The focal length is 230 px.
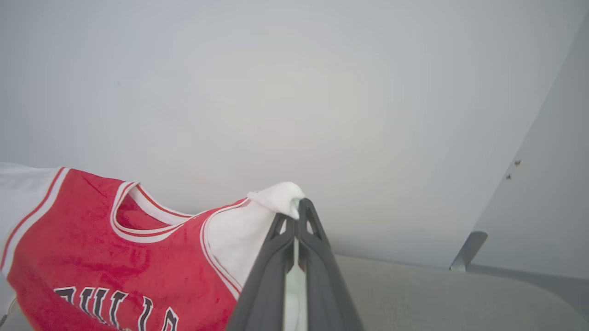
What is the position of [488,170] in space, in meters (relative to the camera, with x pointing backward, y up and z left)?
(-0.414, -0.009, -0.362)

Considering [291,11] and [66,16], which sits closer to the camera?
[291,11]

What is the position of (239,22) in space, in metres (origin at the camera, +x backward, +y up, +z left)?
(-0.352, 0.223, 0.085)

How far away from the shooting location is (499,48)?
0.30m

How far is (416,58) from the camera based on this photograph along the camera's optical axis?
1.090ft

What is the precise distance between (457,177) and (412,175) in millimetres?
80

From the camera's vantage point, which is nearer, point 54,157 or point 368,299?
point 368,299

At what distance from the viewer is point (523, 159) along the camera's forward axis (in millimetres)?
405

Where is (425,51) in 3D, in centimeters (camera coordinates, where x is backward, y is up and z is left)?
(-32.4, 16.5, -19.0)

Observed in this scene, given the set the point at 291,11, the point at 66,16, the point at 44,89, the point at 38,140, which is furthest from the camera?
the point at 38,140

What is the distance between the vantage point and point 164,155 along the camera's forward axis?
55.6 centimetres

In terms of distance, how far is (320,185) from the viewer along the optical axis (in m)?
0.51

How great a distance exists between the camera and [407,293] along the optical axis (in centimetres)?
40.0

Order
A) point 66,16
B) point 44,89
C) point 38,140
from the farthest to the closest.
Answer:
point 38,140
point 44,89
point 66,16

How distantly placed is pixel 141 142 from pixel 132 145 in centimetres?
3.3

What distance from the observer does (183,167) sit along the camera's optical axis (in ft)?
1.85

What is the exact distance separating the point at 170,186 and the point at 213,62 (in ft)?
1.25

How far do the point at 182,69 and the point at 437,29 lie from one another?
41.8 centimetres

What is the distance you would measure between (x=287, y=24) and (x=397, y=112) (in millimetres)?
227

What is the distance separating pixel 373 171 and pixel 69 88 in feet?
2.27

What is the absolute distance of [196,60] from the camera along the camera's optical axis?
0.40m

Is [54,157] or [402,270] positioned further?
[54,157]

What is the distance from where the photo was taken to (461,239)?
533 millimetres
